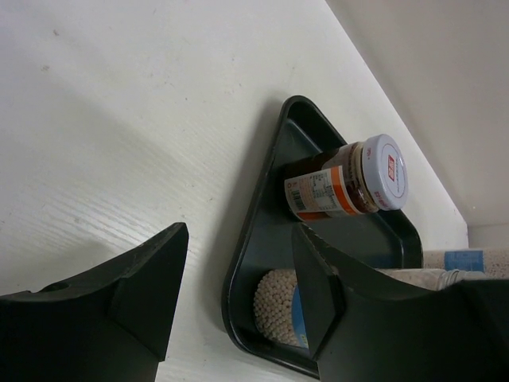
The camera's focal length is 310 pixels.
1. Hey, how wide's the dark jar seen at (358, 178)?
Somewhere near 5.7 centimetres.
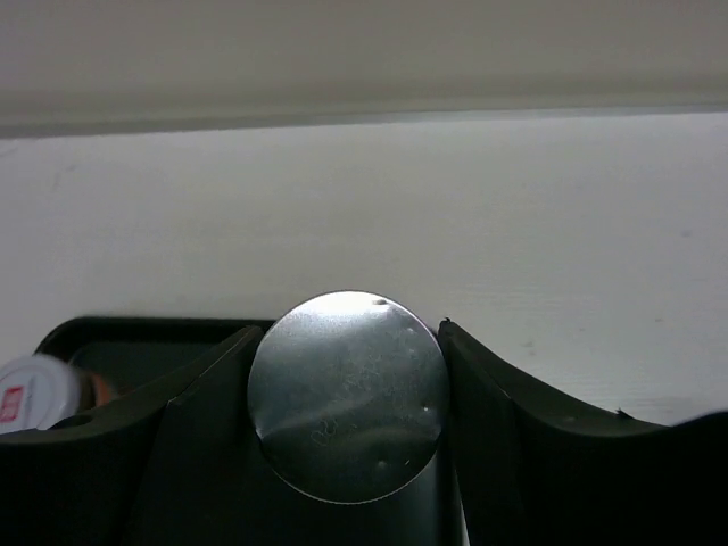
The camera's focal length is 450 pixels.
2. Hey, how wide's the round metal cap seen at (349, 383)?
Somewhere near 5.0 centimetres.
